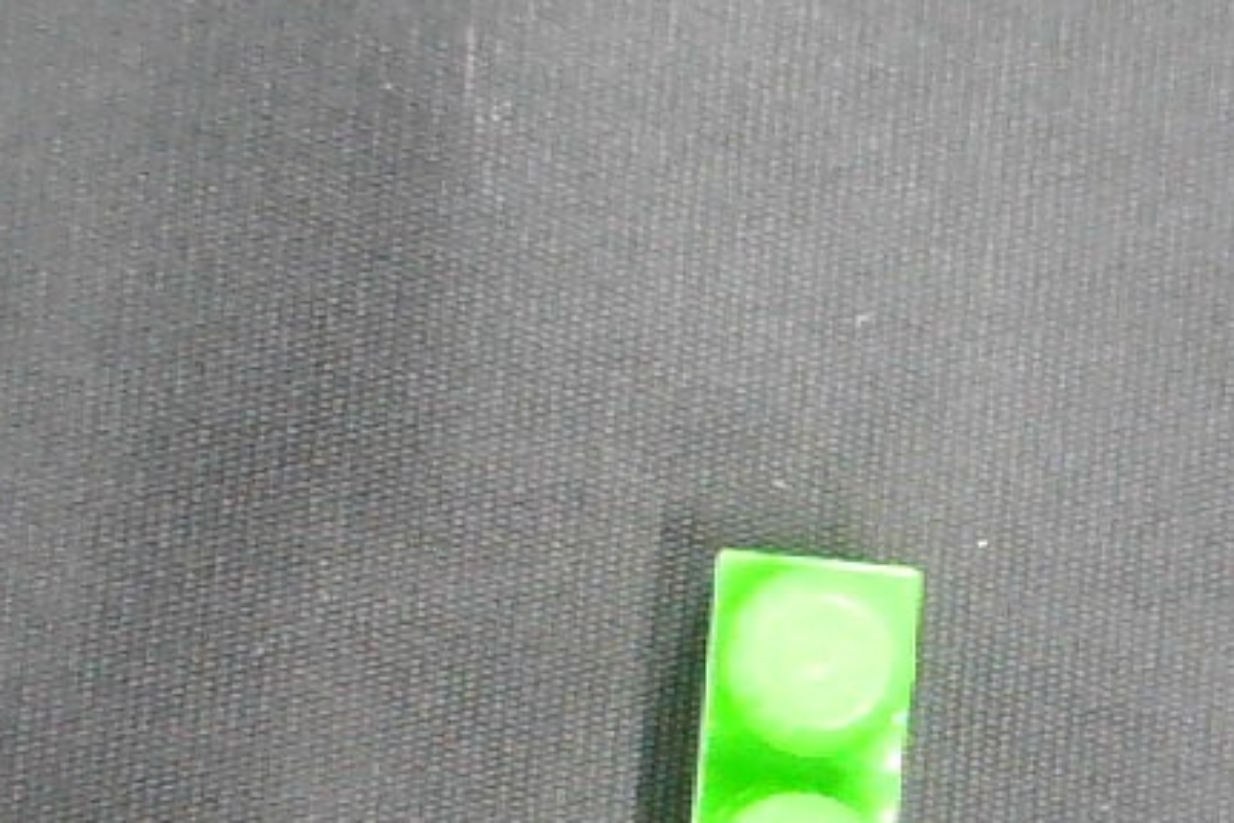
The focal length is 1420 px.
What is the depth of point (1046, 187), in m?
0.244
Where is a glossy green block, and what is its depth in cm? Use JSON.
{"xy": [813, 640], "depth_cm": 20.0}
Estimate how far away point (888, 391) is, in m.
0.246
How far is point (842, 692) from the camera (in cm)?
20.0
